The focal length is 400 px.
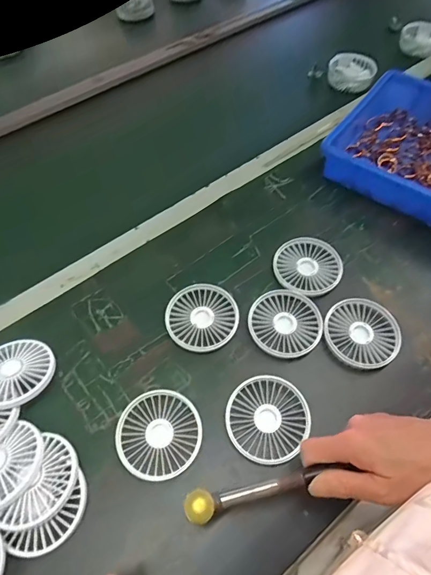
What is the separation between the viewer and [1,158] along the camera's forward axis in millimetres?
839

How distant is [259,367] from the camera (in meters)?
0.469

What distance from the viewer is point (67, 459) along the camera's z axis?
40.3cm

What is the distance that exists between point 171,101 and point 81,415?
0.744m

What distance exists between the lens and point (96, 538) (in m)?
0.374

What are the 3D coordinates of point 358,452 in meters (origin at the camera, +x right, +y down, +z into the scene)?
(0.123, 0.142, 0.340)

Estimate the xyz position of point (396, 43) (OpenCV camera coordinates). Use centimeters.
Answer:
(40.7, -54.8, 88.6)

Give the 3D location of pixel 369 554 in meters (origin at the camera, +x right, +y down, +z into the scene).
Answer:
(0.102, 0.176, 0.261)

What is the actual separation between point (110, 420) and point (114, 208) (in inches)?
26.27

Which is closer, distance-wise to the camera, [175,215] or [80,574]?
[80,574]

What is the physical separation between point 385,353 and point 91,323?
1.170ft

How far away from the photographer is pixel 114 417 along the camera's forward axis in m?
0.434

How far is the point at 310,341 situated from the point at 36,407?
0.321 meters

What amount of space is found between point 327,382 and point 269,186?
30.4 centimetres

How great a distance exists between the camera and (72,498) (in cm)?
38.3

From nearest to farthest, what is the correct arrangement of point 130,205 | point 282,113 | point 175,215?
1. point 175,215
2. point 282,113
3. point 130,205

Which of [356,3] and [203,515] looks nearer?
[203,515]

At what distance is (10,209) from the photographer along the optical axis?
89.8 centimetres

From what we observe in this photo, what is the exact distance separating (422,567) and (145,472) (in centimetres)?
25.8

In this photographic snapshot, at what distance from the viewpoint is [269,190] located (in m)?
0.603

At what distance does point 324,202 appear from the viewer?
0.592 m

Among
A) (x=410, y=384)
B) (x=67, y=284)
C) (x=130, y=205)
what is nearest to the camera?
(x=410, y=384)

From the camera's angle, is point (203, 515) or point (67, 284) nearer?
point (203, 515)
